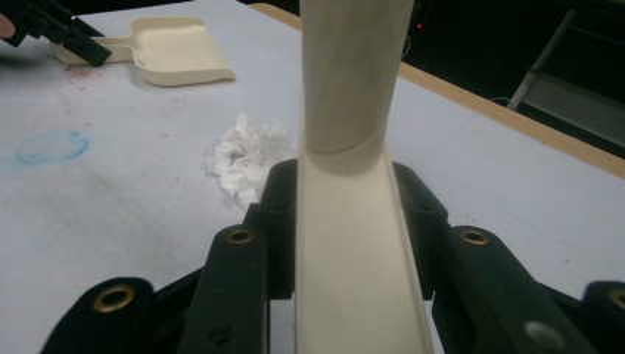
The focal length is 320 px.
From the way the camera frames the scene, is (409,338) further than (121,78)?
No

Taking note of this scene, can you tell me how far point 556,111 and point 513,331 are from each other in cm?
173.6

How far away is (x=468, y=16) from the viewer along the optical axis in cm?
158.2

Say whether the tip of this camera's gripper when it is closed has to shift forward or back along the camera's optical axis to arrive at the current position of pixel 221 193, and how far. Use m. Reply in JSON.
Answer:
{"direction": "forward", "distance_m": 0.135}

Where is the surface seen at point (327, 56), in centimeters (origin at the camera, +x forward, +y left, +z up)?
(7.3, -0.4, 2.7)

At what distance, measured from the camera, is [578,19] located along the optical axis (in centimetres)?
122.2

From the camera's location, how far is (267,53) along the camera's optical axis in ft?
1.47

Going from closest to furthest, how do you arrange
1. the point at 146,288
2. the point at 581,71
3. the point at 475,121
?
the point at 146,288
the point at 475,121
the point at 581,71

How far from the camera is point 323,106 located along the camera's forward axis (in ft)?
0.27

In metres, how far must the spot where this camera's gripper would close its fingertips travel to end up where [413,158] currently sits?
0.22

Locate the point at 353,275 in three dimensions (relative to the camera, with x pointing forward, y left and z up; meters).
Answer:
(0.072, -0.009, -0.022)

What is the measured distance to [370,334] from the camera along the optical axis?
0.208ft

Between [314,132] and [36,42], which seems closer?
[314,132]

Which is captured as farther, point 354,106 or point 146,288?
point 354,106

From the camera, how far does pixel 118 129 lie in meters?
0.29

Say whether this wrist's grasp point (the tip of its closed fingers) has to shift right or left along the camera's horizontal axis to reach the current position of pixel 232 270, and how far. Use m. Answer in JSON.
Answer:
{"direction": "left", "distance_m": 0.024}

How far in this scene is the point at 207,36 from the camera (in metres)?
0.46

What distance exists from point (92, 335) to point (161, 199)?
0.20 metres

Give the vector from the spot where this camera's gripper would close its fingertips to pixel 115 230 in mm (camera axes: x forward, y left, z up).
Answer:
(99, 139, -29)

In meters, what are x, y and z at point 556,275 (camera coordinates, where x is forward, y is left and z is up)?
(0.231, -0.178, -0.071)

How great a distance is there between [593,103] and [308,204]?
1.70 m

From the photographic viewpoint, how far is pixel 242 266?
0.06m

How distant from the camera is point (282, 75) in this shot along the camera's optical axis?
1.329ft

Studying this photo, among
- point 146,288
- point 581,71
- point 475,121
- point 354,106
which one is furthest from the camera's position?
point 581,71

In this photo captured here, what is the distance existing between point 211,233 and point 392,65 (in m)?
0.18
